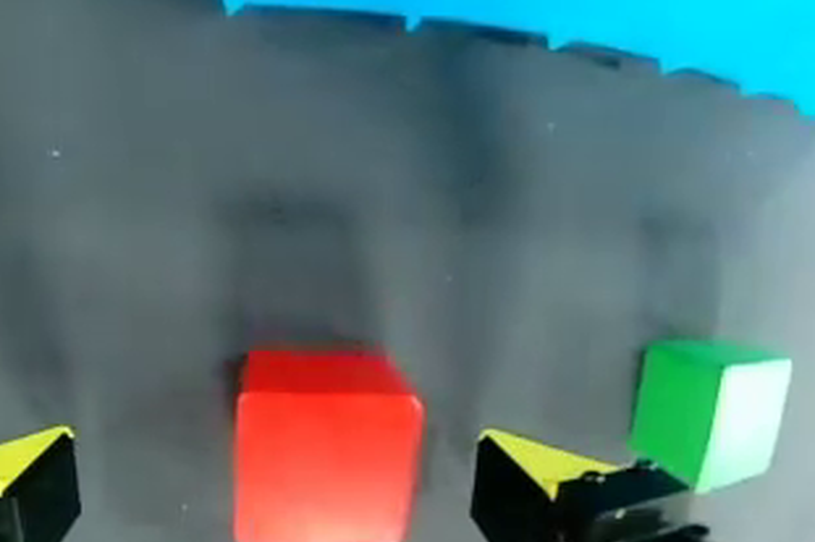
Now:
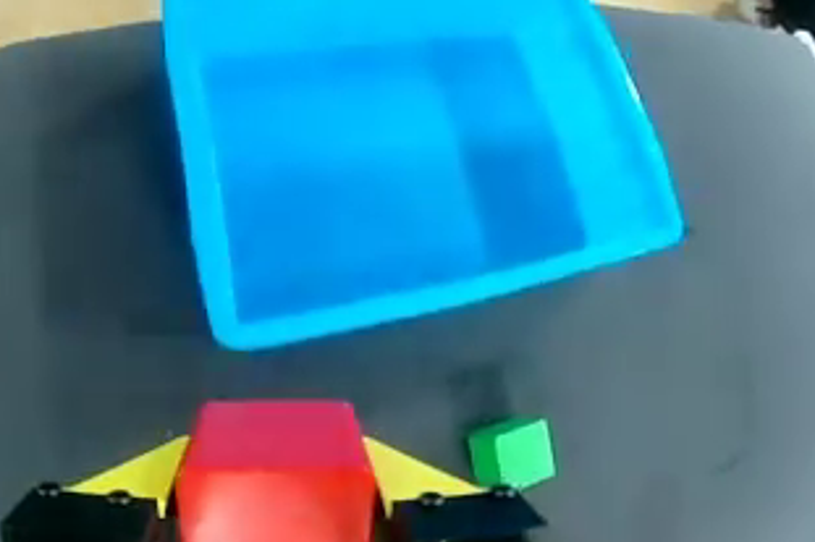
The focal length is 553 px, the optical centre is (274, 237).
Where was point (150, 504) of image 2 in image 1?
on the gripper
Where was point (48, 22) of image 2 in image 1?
out of view
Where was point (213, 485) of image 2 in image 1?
moved
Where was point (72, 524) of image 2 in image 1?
on the gripper
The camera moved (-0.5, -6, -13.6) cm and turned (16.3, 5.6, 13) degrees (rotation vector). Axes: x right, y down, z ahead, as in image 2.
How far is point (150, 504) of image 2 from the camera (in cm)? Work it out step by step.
Match in image 1: it moves with the camera, so can't triangulate
Depth by eye ≈ 8.6 cm
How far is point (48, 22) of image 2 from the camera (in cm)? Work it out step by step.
Match in image 1: out of view, so can't triangulate
Depth by eye ≈ 112.4 cm
